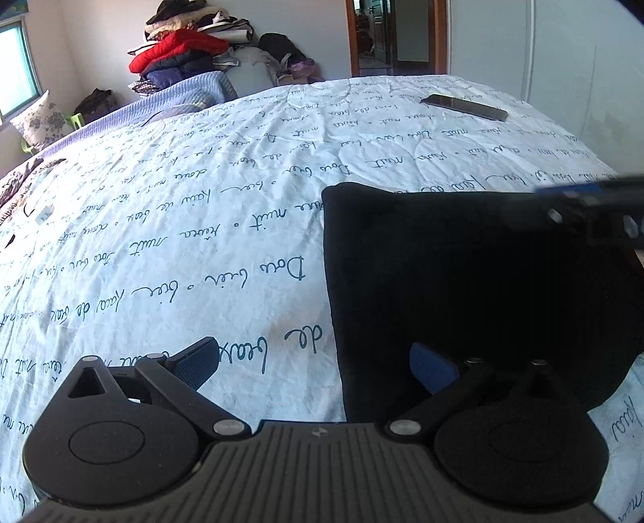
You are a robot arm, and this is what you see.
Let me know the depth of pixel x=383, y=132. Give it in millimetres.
It's 384 mm away.
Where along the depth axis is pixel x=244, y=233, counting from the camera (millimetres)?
264 mm or so.
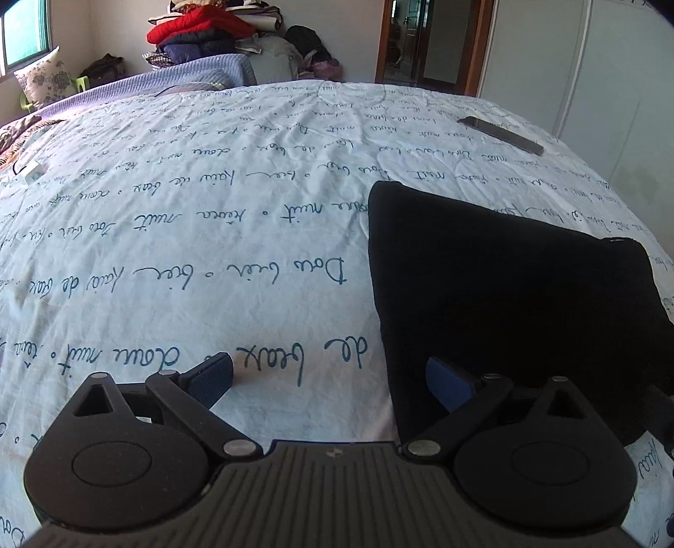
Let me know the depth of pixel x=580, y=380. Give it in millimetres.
It's 135 mm away.
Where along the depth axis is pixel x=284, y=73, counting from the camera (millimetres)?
1755 mm or so.
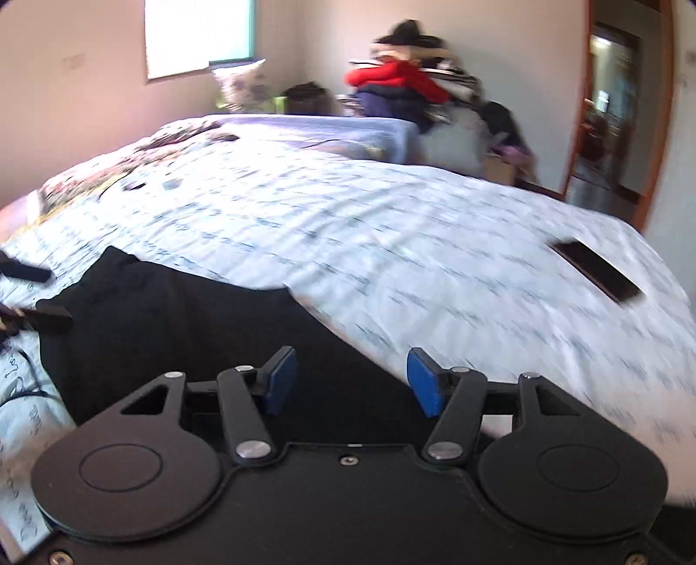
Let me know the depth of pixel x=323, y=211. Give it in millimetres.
It's 496 mm away.
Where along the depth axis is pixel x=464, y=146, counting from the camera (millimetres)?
1913 mm or so.
